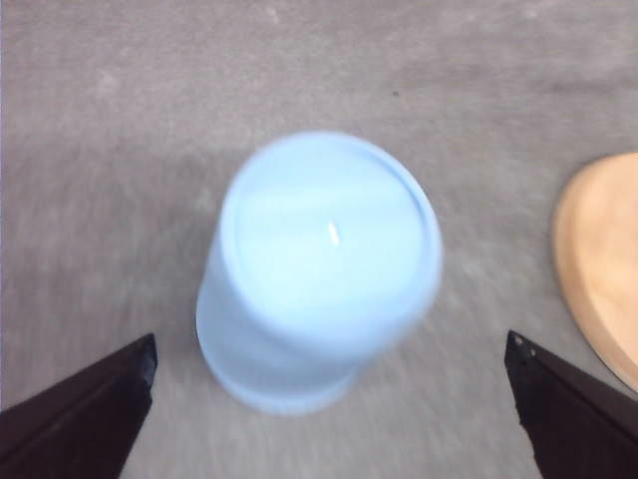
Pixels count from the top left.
Not the pixel distance, the real one: how far is the point at (432,64) from the point at (9,378) in m? A rough figure will do. Leave out the unit.

0.28

Depth comparison between the point at (104,110) and the point at (420,291): which is farther?

point at (104,110)

Give the depth of the point at (9,378) relative to the camera. [m] A rough figure will do. Leave out the unit.

0.19

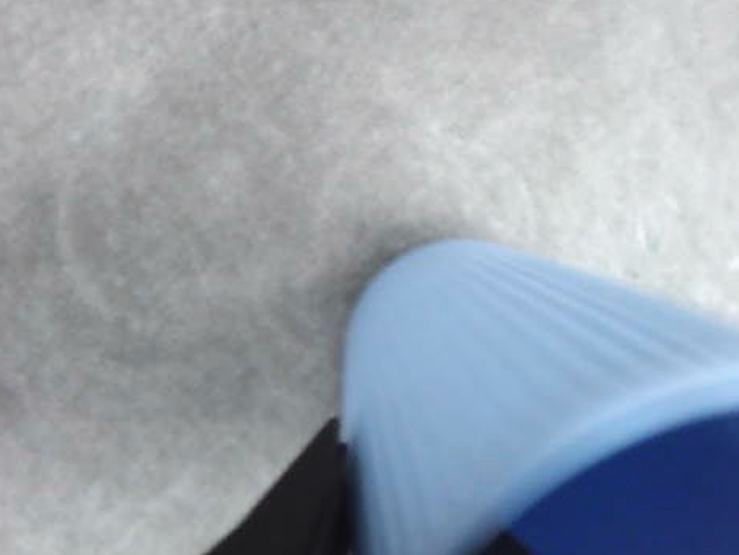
Not the pixel distance, the real one: how far is the point at (342,67) from the point at (545,391) in m? A rough figure will do. Leave out the unit.

0.11

Depth comparison between the point at (510,474) and the point at (468,194): which is farther?

point at (468,194)

Give the depth of the point at (545,391) relative to the camera. [m] A rough figure will do. Leave out the unit.

0.08

